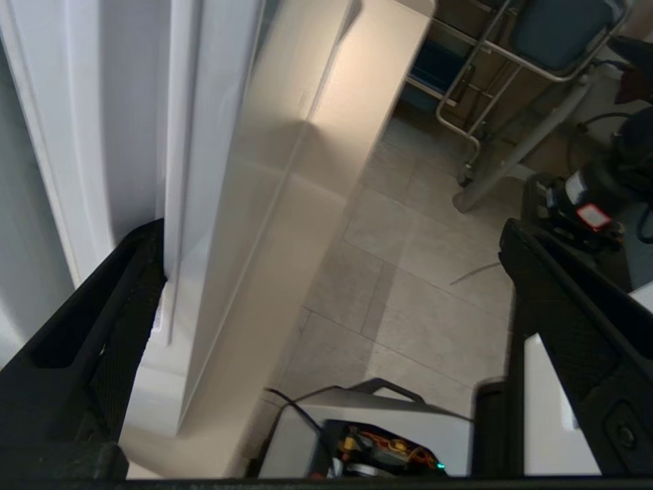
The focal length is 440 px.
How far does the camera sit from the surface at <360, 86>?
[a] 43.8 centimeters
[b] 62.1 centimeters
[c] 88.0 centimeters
b
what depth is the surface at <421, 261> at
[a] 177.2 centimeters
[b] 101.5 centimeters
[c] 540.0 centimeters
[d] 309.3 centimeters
a
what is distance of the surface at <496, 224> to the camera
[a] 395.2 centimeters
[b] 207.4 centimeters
b
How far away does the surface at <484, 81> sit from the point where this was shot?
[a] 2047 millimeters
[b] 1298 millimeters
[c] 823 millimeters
a
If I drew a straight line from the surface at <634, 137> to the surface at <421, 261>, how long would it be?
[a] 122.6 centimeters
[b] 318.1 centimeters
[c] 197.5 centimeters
a
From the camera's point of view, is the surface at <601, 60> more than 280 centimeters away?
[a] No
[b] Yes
a
